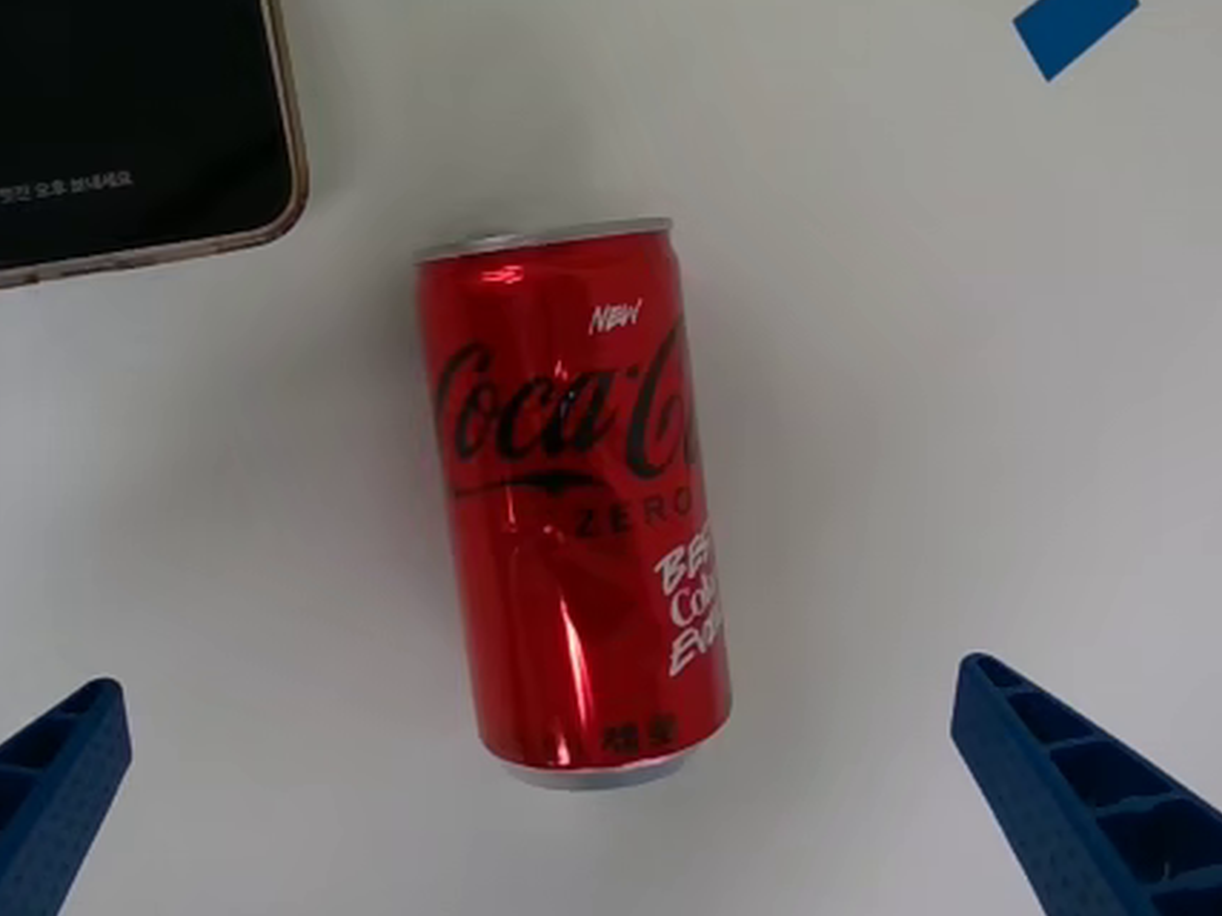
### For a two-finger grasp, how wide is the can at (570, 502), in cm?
4.9

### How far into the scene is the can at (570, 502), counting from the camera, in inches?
8.0

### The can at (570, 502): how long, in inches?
3.9

